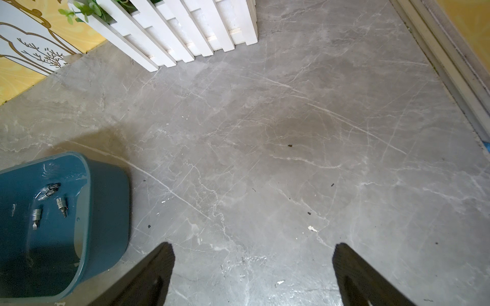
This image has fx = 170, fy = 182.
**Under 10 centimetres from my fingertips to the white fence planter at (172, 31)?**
No.

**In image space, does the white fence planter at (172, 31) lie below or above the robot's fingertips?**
Above.

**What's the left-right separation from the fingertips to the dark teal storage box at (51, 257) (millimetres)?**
Left: 336 millimetres.

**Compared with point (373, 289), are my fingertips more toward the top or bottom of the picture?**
Top.

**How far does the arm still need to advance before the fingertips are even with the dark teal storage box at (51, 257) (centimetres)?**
12.1 centimetres.

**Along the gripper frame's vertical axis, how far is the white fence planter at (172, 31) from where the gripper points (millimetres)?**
Up: 123 millimetres.

